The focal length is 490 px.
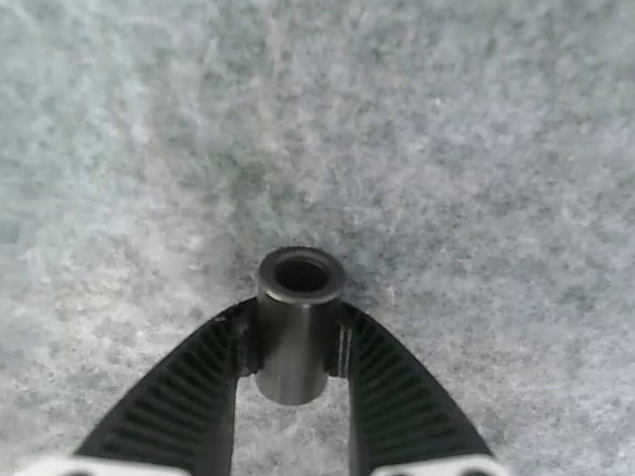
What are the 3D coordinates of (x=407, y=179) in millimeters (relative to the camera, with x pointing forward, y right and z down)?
(109, 20, -13)

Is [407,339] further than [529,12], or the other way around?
[407,339]

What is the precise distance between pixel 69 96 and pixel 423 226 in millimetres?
82

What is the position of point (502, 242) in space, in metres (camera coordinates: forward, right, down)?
(0.115, 0.044, 0.001)

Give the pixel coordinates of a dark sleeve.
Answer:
(300, 290)

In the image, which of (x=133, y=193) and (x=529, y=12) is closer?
(x=529, y=12)

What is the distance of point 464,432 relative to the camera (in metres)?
0.083

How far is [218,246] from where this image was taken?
0.391 ft

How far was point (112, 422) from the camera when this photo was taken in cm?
8.4

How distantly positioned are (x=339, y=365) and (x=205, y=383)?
0.105 ft

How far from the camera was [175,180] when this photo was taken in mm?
112

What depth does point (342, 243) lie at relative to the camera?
0.383 ft

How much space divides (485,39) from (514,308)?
6.5 centimetres

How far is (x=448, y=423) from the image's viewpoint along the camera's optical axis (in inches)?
3.37

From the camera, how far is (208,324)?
0.361 ft

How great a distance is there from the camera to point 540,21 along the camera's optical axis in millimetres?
93

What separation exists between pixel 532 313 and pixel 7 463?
16.6 centimetres
